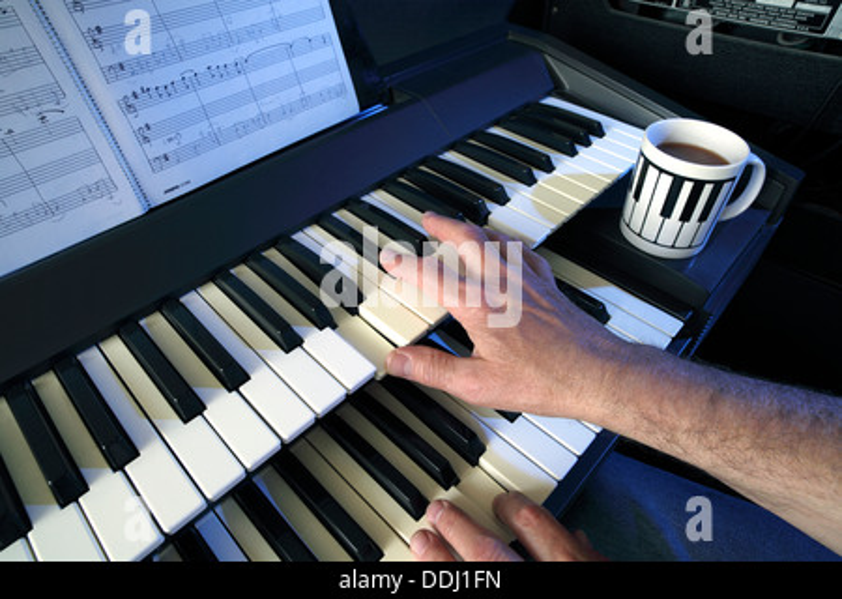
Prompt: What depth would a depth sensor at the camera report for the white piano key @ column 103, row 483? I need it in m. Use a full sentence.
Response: The white piano key @ column 103, row 483 has a depth from the camera of 0.327 m.

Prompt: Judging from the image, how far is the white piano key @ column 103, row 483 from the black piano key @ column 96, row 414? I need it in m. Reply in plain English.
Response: Straight-line distance, the white piano key @ column 103, row 483 to the black piano key @ column 96, row 414: 0.042 m.

